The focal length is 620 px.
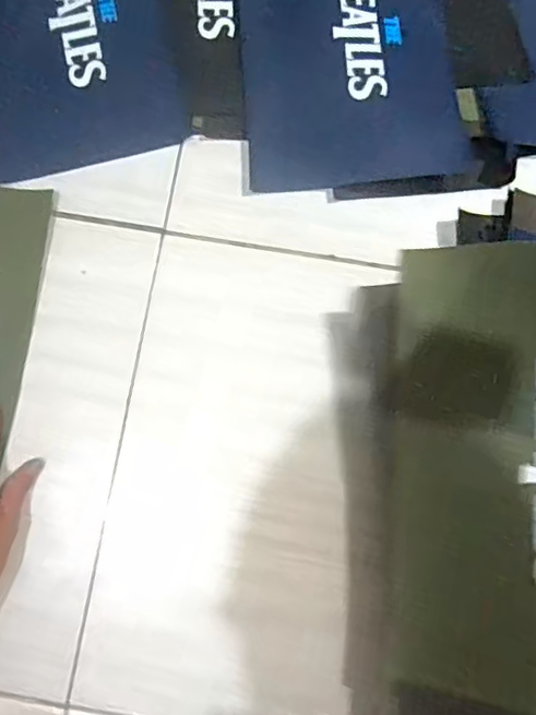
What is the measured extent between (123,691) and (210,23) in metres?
0.617

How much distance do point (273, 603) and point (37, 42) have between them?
0.569 m

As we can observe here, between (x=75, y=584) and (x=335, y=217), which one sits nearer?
(x=75, y=584)

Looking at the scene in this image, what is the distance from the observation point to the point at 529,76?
2.005 ft

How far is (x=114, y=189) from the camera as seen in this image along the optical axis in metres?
0.565

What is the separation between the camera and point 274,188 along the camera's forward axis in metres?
0.579

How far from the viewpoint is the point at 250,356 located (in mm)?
580

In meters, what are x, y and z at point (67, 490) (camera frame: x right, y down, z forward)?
(-0.173, 0.113, 0.528)

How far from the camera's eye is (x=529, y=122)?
0.609 metres

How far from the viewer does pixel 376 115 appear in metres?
0.581

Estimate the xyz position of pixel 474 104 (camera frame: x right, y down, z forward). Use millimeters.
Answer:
(199, -246, 590)

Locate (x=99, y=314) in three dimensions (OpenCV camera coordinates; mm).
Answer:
(-154, -39, 551)

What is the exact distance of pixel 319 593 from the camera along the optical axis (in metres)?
0.535

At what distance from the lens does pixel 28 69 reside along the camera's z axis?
0.574 meters

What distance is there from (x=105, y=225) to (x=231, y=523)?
0.980 ft

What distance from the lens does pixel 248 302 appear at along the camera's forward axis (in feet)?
1.884

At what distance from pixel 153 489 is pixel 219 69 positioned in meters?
0.408

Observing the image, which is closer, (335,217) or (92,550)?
(92,550)

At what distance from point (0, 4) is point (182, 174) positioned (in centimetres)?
26.7

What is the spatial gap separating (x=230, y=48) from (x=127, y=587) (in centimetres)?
51.4

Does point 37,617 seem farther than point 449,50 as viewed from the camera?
No
